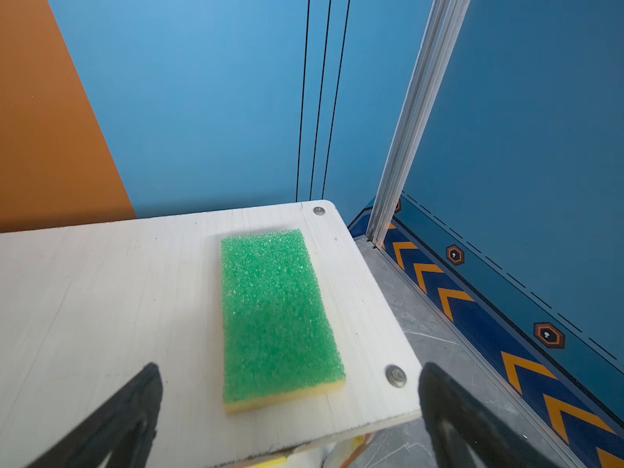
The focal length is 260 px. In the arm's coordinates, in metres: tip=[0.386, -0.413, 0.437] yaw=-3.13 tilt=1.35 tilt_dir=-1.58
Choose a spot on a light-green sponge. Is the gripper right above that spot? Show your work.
Light-green sponge: at (278, 316)
Going straight down, the gripper lands at: (278, 440)
Offset right in the image ≈ -0.002 m
Offset up in the image ≈ 0.056 m
Image right, in the arm's axes = (cos(yaw), sin(yaw)) = (cos(-3.13), sin(-3.13)) = (-1.000, -0.012)
Image up, in the arm's axes = (-sin(yaw), cos(yaw)) = (0.012, -1.000)
Move = offset right × image right + offset up × image up = -0.002 × (-1.000, -0.012) + 0.056 × (0.012, -1.000) = (0.003, -0.056) m
Goal = tip + move = (0.386, -0.413) + (0.003, -0.056) = (0.389, -0.469) m
Length of the move = √(0.003² + (-0.056)²) = 0.056 m
Lined up (within 0.02 m)? 0.056 ≥ 0.02, so no
